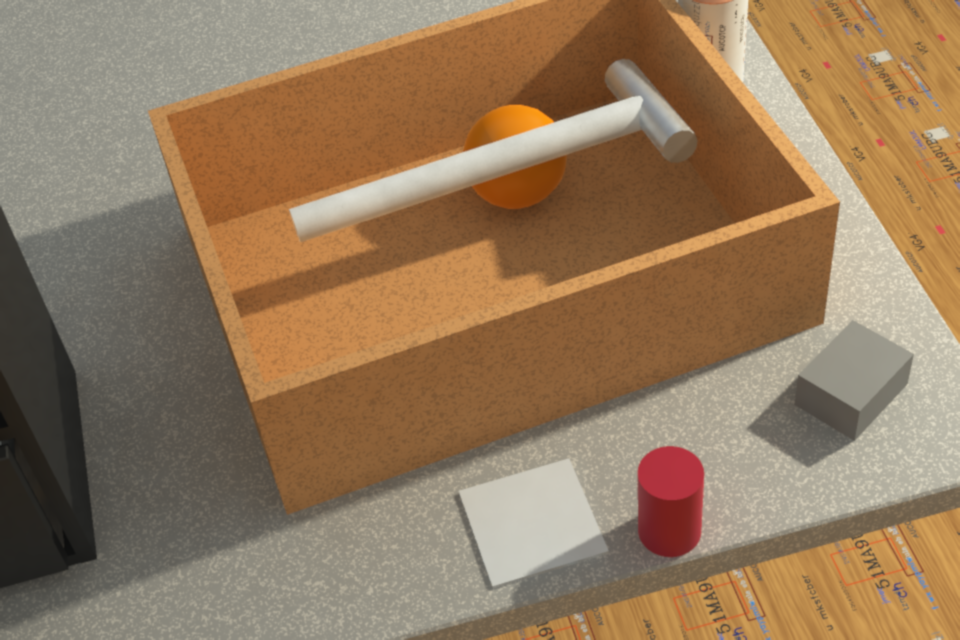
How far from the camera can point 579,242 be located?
1.12m

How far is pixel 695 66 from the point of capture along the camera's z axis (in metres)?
1.09

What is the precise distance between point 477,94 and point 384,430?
13.26 inches

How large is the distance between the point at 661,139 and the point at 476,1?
0.35 metres

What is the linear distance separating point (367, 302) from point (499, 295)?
3.88 inches

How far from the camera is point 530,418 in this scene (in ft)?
3.28

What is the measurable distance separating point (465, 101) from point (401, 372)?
0.33 meters

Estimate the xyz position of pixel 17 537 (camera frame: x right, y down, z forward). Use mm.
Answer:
(-286, 135, 911)

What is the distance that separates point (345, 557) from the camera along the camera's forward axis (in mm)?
951

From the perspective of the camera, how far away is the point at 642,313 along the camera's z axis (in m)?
0.96

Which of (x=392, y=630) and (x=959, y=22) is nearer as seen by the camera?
(x=392, y=630)

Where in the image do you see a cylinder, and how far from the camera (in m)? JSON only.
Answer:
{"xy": [670, 501], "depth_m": 0.885}

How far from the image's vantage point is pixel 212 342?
3.561 ft

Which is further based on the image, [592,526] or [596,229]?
[596,229]

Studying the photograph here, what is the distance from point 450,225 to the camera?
114.2cm

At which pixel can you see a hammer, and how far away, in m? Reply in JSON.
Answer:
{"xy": [510, 155], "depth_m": 1.064}

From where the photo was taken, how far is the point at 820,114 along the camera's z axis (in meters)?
2.30

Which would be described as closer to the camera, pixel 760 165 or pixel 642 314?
pixel 642 314

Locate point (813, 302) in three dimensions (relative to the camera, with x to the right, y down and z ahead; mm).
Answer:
(232, -12, 1026)
